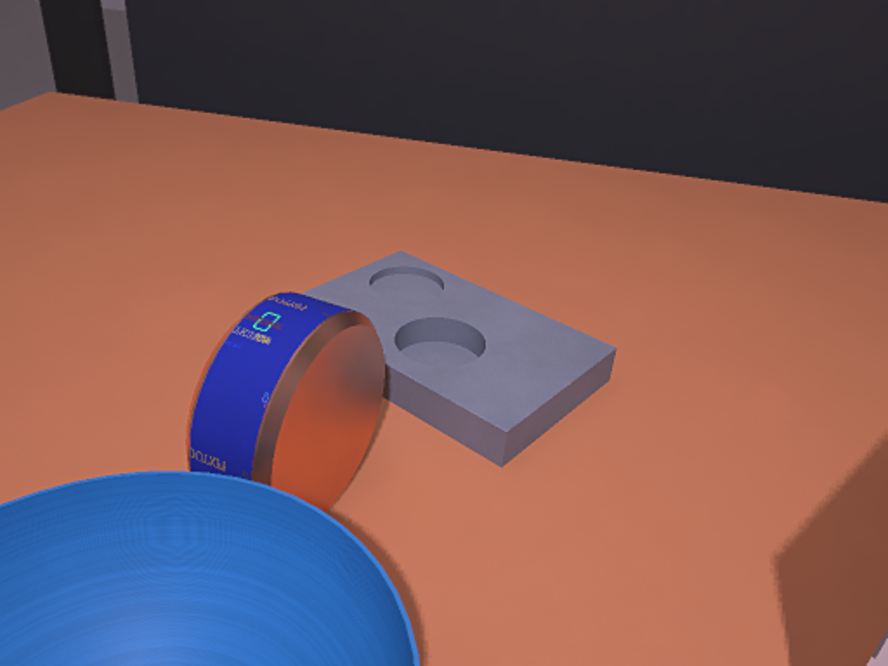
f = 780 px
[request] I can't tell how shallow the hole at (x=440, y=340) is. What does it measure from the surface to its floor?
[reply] approximately 15 millimetres
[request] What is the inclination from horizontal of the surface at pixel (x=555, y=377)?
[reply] approximately 0°
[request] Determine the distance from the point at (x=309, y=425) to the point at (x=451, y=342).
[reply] approximately 151 millimetres
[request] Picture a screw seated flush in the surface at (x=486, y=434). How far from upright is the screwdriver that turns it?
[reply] approximately 90°
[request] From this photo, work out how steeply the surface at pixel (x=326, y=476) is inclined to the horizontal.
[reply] approximately 90°
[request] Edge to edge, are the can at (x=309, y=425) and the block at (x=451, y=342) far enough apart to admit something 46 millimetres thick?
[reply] nope
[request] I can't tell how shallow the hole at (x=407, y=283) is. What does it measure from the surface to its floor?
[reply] approximately 5 millimetres
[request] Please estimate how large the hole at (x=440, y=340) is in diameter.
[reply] approximately 45 millimetres
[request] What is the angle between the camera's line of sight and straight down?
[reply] approximately 58°
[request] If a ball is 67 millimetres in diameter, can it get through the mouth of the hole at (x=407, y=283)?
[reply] nope
